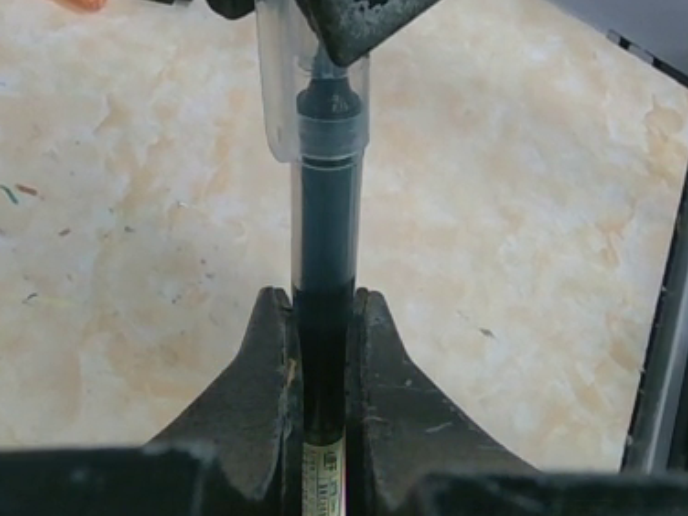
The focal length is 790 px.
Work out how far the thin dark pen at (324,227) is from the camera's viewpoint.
about 110 mm
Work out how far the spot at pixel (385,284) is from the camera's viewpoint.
about 396 mm
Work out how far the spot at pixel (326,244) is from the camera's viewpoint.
about 112 mm
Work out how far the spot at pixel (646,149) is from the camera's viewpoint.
about 518 mm
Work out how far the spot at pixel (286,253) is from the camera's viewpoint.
about 385 mm
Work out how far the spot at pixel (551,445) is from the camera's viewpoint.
about 383 mm
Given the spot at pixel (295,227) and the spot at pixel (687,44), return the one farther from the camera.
the spot at pixel (687,44)
